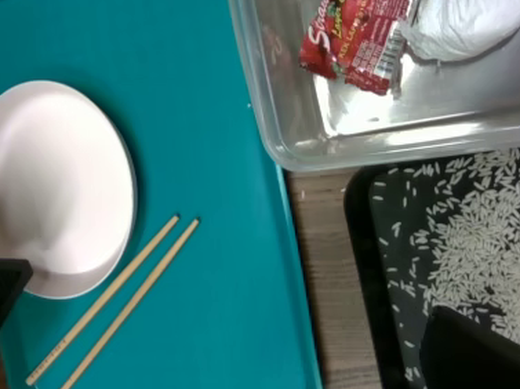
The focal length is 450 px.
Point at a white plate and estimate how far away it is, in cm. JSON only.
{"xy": [51, 186], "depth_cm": 40.4}
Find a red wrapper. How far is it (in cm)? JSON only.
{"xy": [352, 47], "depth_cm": 27.2}
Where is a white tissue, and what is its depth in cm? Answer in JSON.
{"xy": [480, 0], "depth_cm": 22.5}
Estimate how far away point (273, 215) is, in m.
0.32
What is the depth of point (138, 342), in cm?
38.0
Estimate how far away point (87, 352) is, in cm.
40.3
